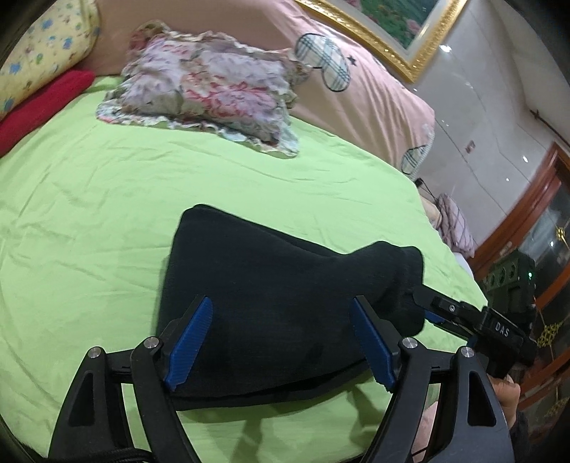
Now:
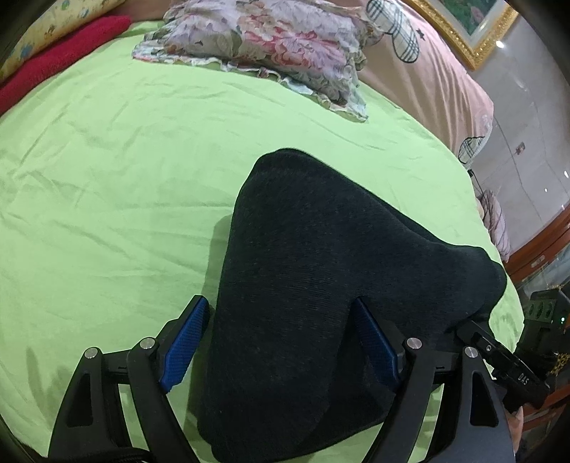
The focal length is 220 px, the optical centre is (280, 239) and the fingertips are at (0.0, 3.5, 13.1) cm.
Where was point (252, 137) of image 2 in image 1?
[189, 191]
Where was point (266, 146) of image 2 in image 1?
[200, 197]
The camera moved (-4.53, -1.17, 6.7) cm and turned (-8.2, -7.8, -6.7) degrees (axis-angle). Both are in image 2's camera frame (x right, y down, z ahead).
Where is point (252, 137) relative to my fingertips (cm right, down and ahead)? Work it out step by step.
In image 1: (189, 191)
Lens distortion: too large to triangulate
Depth by eye ~ 21.2 cm
Right of the camera ~ -3.0 cm
Down from the camera ~ -10.7 cm
Offset = (right, down, depth) - fingertips = (-3.0, -10.7, 21.2) - (0.0, 3.5, 13.1) = (-3.0, -14.2, 8.1) cm
Between the fingers? no
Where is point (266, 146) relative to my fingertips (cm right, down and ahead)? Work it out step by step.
In image 1: (200, 197)
Lens distortion: too large to triangulate
Depth by eye ~ 21.4 cm
Right of the camera ~ -1.5 cm
Down from the camera ~ -9.6 cm
Offset = (right, down, depth) - fingertips = (-1.5, -9.6, 21.4) - (0.0, 3.5, 13.1) = (-1.5, -13.1, 8.3) cm
Between the fingers? no
